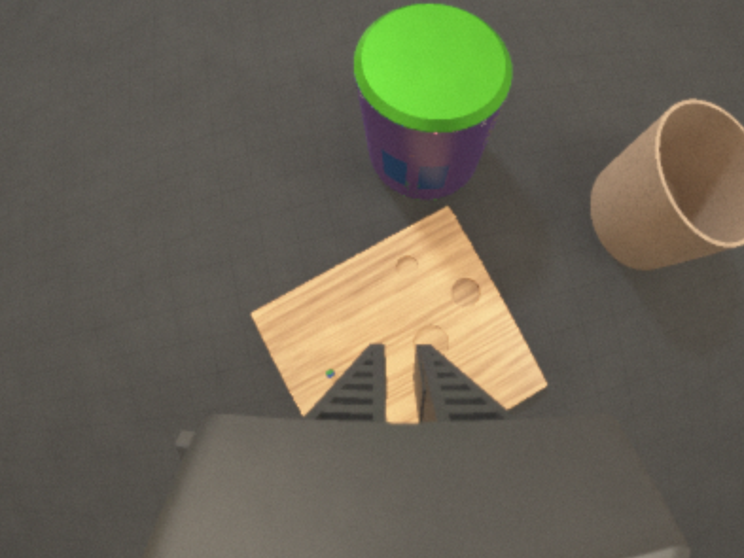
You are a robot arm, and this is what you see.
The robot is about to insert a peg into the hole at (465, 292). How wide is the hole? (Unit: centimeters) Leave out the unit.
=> 1.8
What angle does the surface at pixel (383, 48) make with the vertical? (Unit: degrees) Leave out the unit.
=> 90
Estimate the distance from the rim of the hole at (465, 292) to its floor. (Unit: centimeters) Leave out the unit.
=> 0.5
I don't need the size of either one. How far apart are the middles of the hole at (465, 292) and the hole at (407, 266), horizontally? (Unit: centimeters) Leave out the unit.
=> 3.9
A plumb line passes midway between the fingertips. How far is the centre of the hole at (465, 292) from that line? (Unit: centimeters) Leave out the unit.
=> 5.3
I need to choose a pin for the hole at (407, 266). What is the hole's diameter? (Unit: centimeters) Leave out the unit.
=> 1.4
